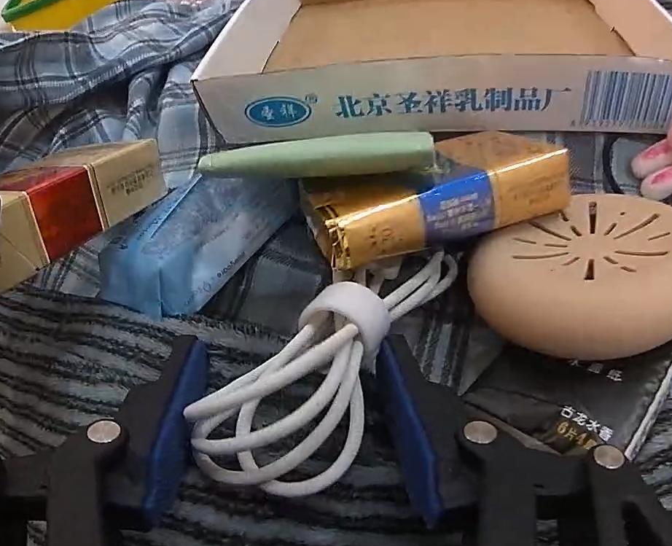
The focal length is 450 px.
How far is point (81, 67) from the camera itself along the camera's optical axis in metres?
0.252

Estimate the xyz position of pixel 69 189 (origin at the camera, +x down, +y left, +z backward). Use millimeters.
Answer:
(-24, 79, -115)

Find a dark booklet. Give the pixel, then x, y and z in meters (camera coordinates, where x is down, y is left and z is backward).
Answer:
(584,407), at (0.034, -0.061, -0.094)

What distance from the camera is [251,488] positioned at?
0.314 ft

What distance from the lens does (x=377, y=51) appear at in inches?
9.73

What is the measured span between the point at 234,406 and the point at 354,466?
0.034 m

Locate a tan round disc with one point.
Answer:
(591,286)

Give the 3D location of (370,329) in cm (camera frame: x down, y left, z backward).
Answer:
(1.3, -0.8, -10.6)

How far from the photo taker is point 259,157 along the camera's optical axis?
0.408 feet

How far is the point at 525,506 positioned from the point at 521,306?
0.061 metres

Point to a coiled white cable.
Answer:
(348, 317)

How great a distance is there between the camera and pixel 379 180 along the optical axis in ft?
0.435

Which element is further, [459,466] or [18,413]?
[18,413]

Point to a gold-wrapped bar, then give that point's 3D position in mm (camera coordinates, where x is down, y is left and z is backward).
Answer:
(437, 205), at (-19, -29, -124)

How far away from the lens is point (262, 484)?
0.303 ft

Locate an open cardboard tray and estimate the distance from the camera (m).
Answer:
(444,96), 0.170 m

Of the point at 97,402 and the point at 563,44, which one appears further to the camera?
the point at 563,44

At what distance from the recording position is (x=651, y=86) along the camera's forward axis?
14.2cm

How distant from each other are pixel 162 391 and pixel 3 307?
128 millimetres

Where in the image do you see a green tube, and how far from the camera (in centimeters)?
(320, 161), 12.1 centimeters

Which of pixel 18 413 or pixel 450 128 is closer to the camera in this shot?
pixel 18 413

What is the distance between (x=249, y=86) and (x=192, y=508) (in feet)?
0.537

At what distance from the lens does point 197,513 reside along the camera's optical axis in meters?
0.091
